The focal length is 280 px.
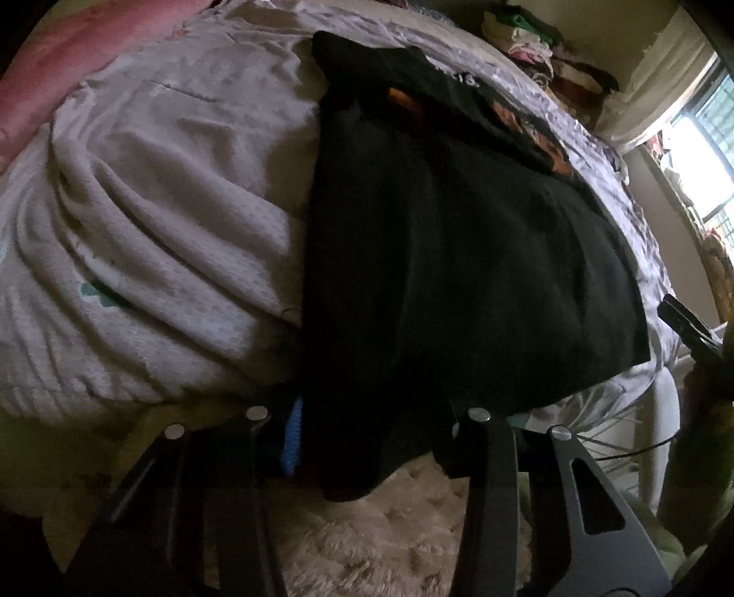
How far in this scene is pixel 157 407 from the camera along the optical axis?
91 millimetres

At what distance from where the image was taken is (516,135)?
0.261 meters

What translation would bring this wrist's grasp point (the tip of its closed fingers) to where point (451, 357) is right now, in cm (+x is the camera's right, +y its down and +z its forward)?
(4.2, -0.3, 0.1)

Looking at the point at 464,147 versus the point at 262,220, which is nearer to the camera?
the point at 262,220

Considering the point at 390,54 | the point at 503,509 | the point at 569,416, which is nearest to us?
the point at 503,509

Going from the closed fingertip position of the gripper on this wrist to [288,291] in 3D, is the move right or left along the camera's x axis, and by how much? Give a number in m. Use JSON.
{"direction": "left", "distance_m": 0.031}

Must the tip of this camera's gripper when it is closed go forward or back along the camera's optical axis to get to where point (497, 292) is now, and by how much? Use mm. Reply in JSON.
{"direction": "forward", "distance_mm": 22}

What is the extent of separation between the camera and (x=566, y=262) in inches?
7.64

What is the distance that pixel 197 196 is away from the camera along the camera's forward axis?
10.9 centimetres

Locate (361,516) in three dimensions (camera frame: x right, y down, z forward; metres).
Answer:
(-0.002, 0.101, 0.098)

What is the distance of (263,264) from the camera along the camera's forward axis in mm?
108

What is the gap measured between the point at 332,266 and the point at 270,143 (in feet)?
0.320

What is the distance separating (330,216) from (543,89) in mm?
1966

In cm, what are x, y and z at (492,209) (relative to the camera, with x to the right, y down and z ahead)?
(8.7, -5.8, 17.7)

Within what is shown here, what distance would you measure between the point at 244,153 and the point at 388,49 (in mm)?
312

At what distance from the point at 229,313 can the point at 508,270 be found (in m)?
0.154

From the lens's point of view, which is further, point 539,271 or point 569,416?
point 569,416

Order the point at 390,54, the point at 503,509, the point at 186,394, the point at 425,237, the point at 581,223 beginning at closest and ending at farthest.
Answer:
the point at 503,509 → the point at 186,394 → the point at 425,237 → the point at 581,223 → the point at 390,54

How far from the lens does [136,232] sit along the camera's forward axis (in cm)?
9.2

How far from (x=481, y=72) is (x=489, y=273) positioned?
61.6 centimetres

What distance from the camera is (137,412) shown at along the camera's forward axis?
87 millimetres

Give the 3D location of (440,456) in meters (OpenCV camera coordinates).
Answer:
(0.020, 0.046, 0.068)

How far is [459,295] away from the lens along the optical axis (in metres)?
0.145

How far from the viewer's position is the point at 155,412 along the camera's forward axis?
90 mm

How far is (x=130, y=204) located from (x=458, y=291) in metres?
0.174

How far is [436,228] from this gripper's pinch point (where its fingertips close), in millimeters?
84

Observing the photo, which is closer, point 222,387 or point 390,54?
point 222,387
